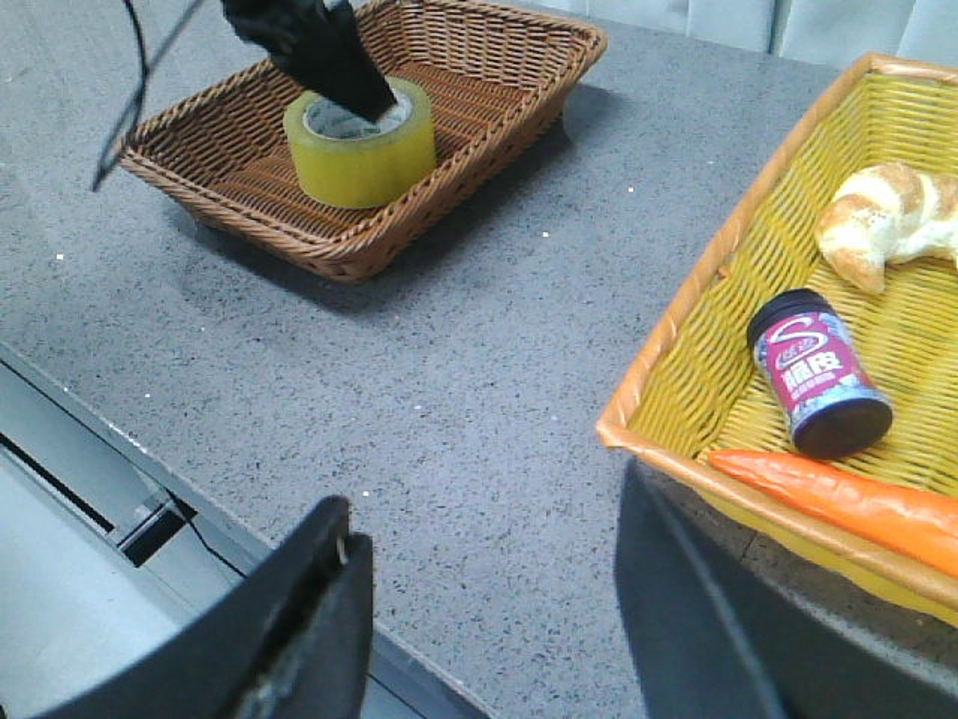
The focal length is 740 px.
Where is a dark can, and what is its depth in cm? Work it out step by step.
Position in the image: (836, 412)
Edge pixels: (777, 295), (855, 451)
Apparent size = sqrt((855 - 777)^2 + (451 - 295)^2) = 174 px
Real size ≈ 8.7 cm
Depth = focal length * real size / apparent size = 740 * 8.7 / 174 = 37.0 cm
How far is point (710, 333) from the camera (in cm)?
39.6
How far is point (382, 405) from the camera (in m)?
0.437
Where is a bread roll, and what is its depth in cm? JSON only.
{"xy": [892, 213], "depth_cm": 44.1}
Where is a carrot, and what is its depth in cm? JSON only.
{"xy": [913, 523], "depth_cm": 31.5}
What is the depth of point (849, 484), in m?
0.332
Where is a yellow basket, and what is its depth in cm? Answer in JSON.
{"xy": [690, 397], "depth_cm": 37.8}
